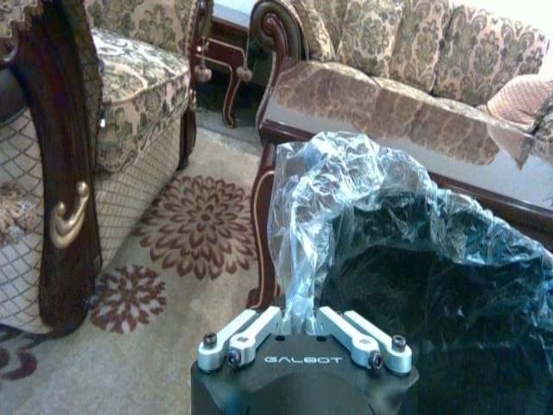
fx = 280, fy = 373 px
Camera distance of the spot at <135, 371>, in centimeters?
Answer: 71.2
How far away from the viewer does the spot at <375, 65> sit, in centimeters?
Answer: 200.8
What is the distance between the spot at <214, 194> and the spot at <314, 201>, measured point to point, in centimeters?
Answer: 119.5
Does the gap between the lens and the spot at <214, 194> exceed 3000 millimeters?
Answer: No
